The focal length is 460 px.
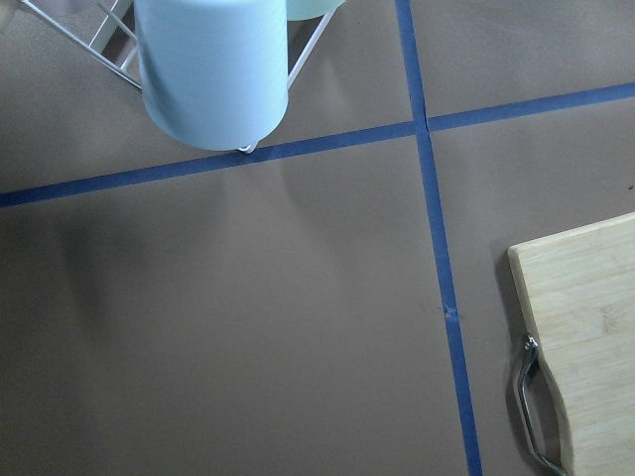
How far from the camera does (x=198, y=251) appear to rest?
0.327 metres

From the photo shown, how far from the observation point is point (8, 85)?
0.326 m

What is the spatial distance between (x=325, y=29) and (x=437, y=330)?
224 millimetres

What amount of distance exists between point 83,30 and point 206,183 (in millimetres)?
138

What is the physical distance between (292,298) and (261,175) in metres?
0.090

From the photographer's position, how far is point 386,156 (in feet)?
1.055

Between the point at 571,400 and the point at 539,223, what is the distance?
0.398 feet

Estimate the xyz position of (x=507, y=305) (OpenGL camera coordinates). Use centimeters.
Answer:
(13.3, -4.6, -32.4)

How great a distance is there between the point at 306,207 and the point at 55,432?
24.4 centimetres

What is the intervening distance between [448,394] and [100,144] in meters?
0.303

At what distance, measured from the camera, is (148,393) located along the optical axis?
0.331 meters

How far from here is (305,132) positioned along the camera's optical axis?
1.060 feet

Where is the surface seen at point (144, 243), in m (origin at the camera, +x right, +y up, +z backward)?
(-0.123, -0.002, -0.328)

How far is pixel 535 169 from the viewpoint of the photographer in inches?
12.58

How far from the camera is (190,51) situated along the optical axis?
182 millimetres

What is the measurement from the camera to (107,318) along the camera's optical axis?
33.0cm

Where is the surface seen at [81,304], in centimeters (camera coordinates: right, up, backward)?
(-16.9, -4.6, -33.0)

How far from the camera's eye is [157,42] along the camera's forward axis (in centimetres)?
18.3
